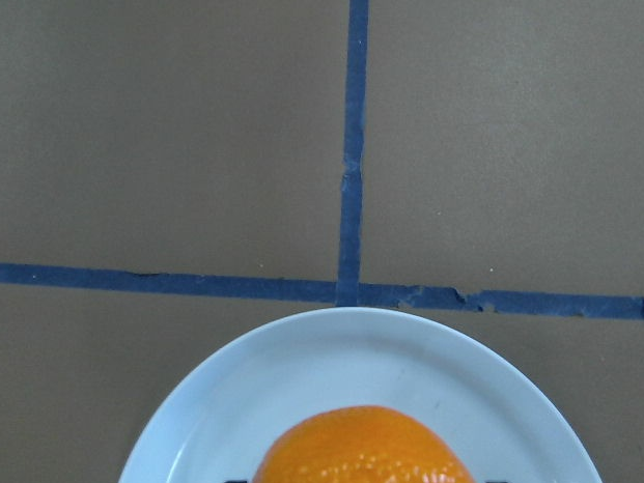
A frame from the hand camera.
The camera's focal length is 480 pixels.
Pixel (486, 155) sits 22 cm from the camera.
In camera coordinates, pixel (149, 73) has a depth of 25 cm.
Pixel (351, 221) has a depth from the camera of 22 cm.
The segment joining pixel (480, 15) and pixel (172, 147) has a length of 17 cm.
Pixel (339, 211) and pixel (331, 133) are 4 cm apart.
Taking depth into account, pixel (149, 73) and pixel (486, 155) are 18 cm apart.
